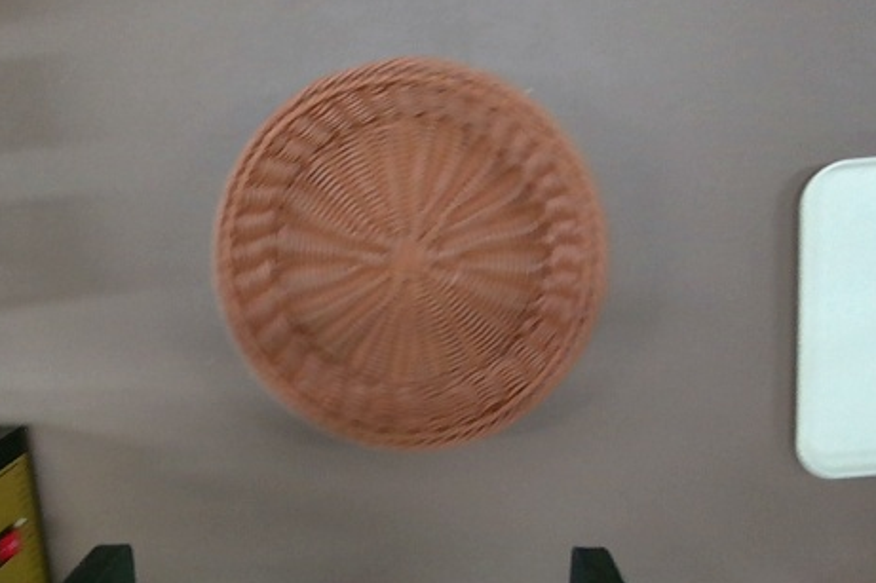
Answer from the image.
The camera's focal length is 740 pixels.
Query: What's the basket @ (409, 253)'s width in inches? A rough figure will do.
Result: Around 12 inches across.
